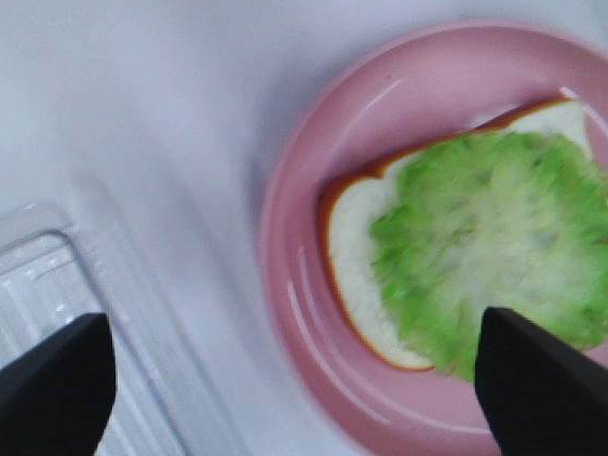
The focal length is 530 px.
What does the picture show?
A slice of bread topped with a green lettuce leaf sits on a pink plate, with a clear plastic-looking object nearby on a pale surface.
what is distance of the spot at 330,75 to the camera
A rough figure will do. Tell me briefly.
Maybe 25 centimeters.
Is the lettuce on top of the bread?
Yes, the lettuce is lying on the bread.
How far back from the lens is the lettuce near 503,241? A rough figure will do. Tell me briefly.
The lettuce near 503,241 sits about 23 centimeters away.
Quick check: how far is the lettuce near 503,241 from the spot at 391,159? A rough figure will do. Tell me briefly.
About 6 centimeters, straight-line.
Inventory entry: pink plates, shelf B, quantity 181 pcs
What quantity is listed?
181 pcs
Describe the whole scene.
A pink plate on the right holds a slice of white bread with a brown crust, covered by a piece of green lettuce. A clear, rounded-corner object that looks like a container or tray is at the lower left on a pale surface. Dark gripper fingers show at the two bottom corners.
